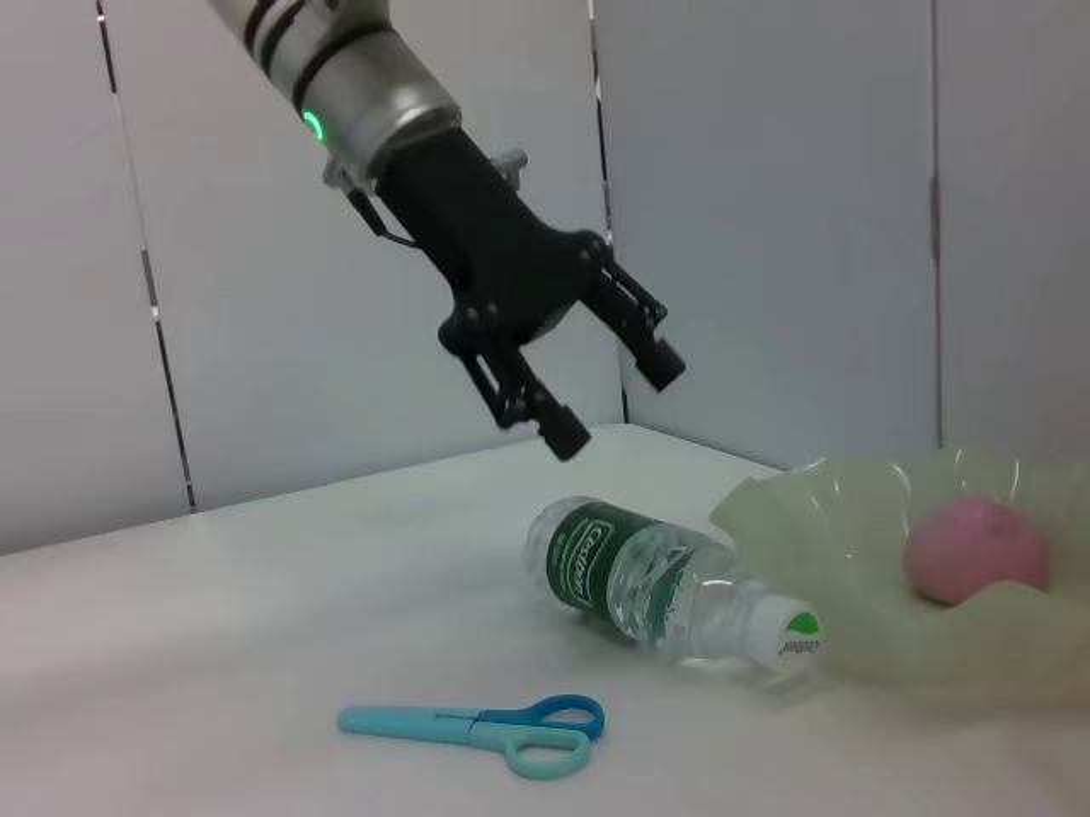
Depth reading at the bottle (inches)?
18.9 inches
I'm wondering how far the fruit plate @ (823, 528) is from the bottle @ (656, 579). In inches, please.
5.7 inches
how wide would u say the bottle is
In inches, please.
2.3 inches
Depth-wise, the fruit plate or the scissors: which comes first?
the scissors
